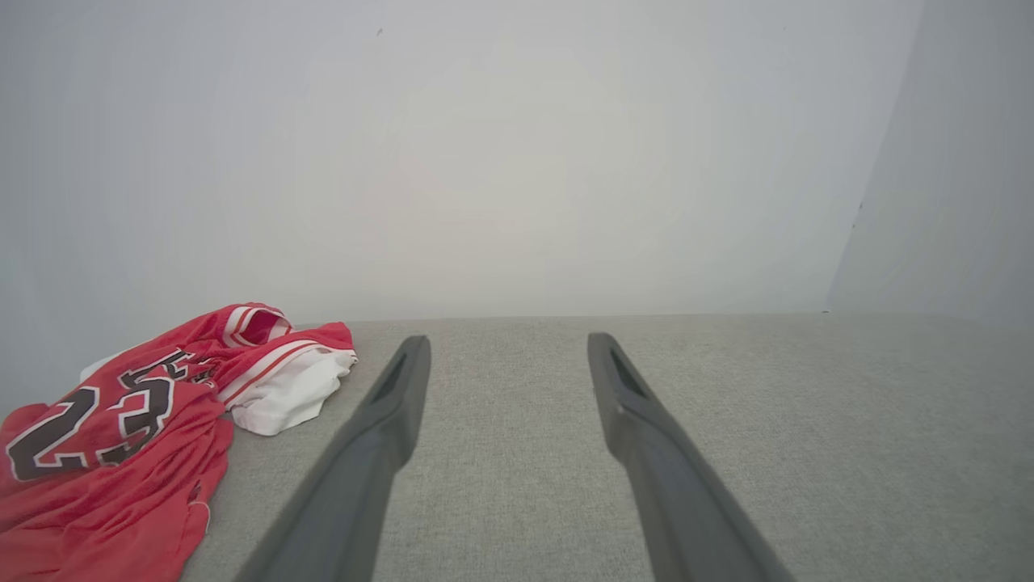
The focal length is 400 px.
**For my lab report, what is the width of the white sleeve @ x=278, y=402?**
5.1 cm.

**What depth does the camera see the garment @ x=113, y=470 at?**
23.1 cm.

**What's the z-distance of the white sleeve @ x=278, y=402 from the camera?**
31.3 cm.

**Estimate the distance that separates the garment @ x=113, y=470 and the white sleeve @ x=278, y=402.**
10.3 cm.

